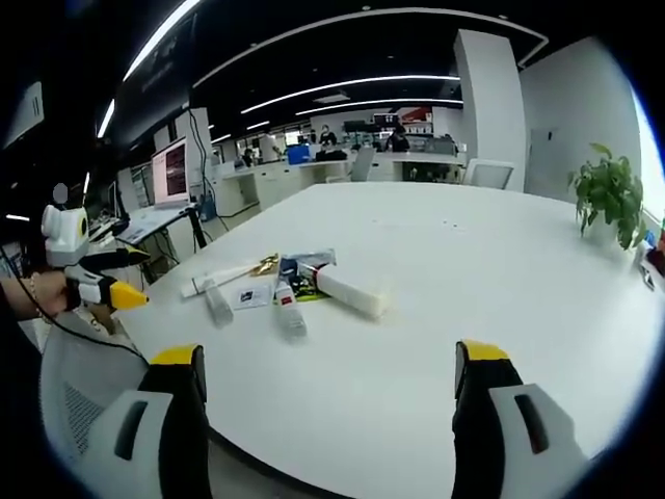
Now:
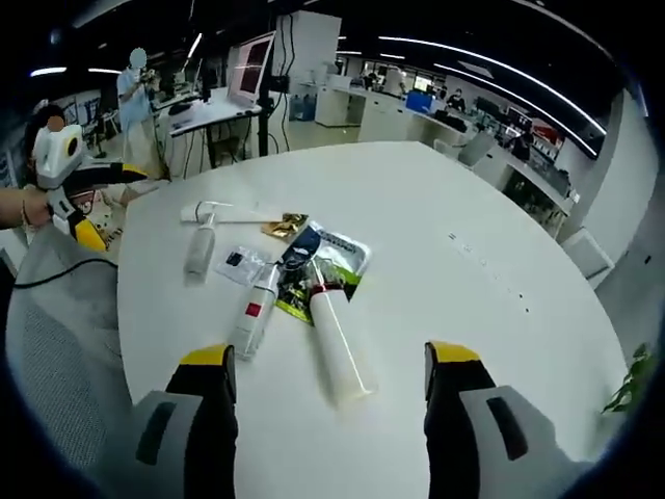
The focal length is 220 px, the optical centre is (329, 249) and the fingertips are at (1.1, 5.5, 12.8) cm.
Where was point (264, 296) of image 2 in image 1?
[288, 291]
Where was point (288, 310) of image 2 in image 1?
[306, 299]
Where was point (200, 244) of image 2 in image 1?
[217, 295]
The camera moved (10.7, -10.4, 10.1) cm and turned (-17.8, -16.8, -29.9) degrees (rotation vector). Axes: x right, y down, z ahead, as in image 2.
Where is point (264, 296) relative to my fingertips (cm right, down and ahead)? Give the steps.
In image 1: (288, 291)
Lens distortion: small
Corrected for the turn = (288, 291) rotated by (17.8, 16.8, 29.9) degrees = (353, 215)
Parallax in x = 353 − 264 = 89 px
Pixels from centre = 353 − 329 = 24 px
Depth = (focal length × move right − pixels from centre × move ahead) ÷ parallax = (220 × 10.7 − 24 × 10.1) ÷ 89 = (2354 − 242.4) ÷ 89 = 2111.6 ÷ 89 = 23.7 cm
Right of the camera ≈ -7.4 cm
Down from the camera ≈ 5.3 cm
From the fingertips = (right, down, depth) − fingertips = (-7.4, 5.3, 23.7) − (1.1, 5.5, 12.8) = (-8.5, -0.2, 10.9) cm
Between the fingers? no
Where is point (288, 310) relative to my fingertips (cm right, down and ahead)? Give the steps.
In image 1: (306, 299)
Lens distortion: small
Corrected for the turn = (306, 299) rotated by (17.8, 16.8, 29.9) degrees = (364, 231)
Parallax in y = 231 − 310 = -79 px
Pixels from centre = 231 − 249 = -18 px
Depth = (focal length × move down − pixels from centre × move ahead) ÷ parallax = (220 × (-10.4) − (-18) × 10.1) ÷ (-79) = (-2288 − (-181.8)) ÷ (-79) = -2106.2 ÷ (-79) = 26.7 cm
Right of the camera ≈ -5.2 cm
Down from the camera ≈ 7.6 cm
From the fingertips = (right, down, depth) − fingertips = (-5.2, 7.6, 26.7) − (1.1, 5.5, 12.8) = (-6.3, 2.1, 13.9) cm
Between the fingers? no
